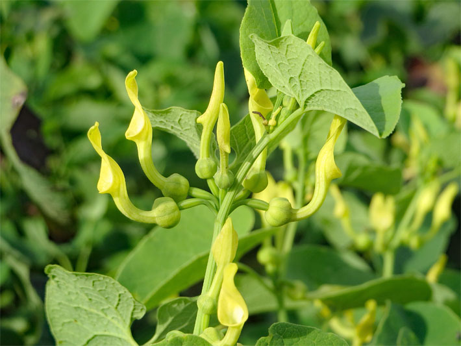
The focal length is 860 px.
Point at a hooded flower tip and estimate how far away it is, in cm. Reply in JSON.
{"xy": [106, 165], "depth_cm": 17.2}
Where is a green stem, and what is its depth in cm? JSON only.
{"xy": [228, 204], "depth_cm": 17.8}
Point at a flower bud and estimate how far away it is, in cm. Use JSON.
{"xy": [259, 128], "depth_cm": 18.6}
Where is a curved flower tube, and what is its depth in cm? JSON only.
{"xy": [145, 146], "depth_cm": 17.9}
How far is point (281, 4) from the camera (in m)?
0.187
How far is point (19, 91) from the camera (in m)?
0.264
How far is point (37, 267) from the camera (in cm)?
31.1
